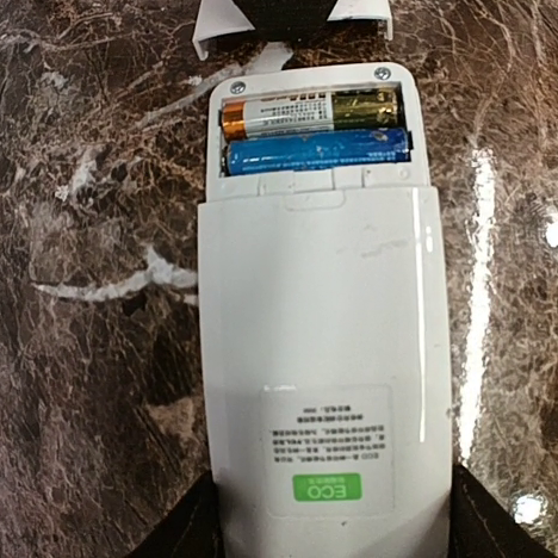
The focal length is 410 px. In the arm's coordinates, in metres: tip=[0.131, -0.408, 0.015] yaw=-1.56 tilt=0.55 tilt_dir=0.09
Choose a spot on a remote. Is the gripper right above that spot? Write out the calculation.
Remote: pixel (324, 343)
Where the gripper would land: (336, 489)
Error right in the image ≈ -0.002 m
Error up in the image ≈ 0.038 m
Image right, in the arm's axes = (cos(yaw), sin(yaw)) = (cos(-1.56), sin(-1.56)) = (0.011, -1.000)
Image up, in the arm's axes = (-sin(yaw), cos(yaw)) = (1.000, 0.011)
Move = error right × image right + error up × image up = -0.002 × (0.011, -1.000) + 0.038 × (1.000, 0.011) = (0.038, 0.002) m
New position = tip + move = (0.131, -0.408) + (0.038, 0.002) = (0.169, -0.406) m
Length of the move = √(0.038² + 0.002²) = 0.038 m
Lined up (within 0.02 m)? 0.038 ≥ 0.02, so no
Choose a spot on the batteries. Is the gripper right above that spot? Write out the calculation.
Batteries: pixel (318, 153)
Where the gripper would land: (336, 489)
Error right in the image ≈ -0.002 m
Error up in the image ≈ 0.080 m
Image right, in the arm's axes = (cos(yaw), sin(yaw)) = (cos(-1.56), sin(-1.56)) = (0.011, -1.000)
Image up, in the arm's axes = (-sin(yaw), cos(yaw)) = (1.000, 0.011)
Move = error right × image right + error up × image up = -0.002 × (0.011, -1.000) + 0.080 × (1.000, 0.011) = (0.080, 0.003) m
New position = tip + move = (0.131, -0.408) + (0.080, 0.003) = (0.211, -0.405) m
Length of the move = √(0.080² + 0.003²) = 0.080 m
Lined up (within 0.02 m)? 0.080 ≥ 0.02, so no
